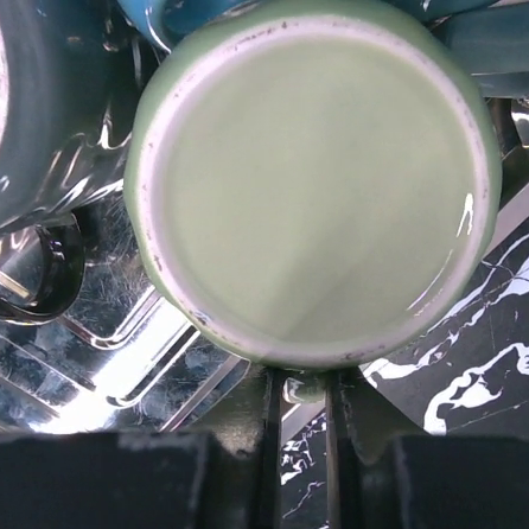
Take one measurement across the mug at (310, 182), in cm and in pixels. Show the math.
Real size ~ 7.6 cm
Opposite edges: (125, 182), (499, 182)
Apparent size = 499 - 125 = 374 px
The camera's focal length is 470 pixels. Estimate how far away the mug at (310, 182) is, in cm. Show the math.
Depth = focal length * real size / apparent size = 470 * 7.6 / 374 = 9.6 cm
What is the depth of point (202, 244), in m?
0.10
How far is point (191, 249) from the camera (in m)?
0.10
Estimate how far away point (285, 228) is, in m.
0.10
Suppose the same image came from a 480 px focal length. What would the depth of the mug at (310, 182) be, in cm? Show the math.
Depth = focal length * real size / apparent size = 480 * 7.6 / 374 = 9.8 cm
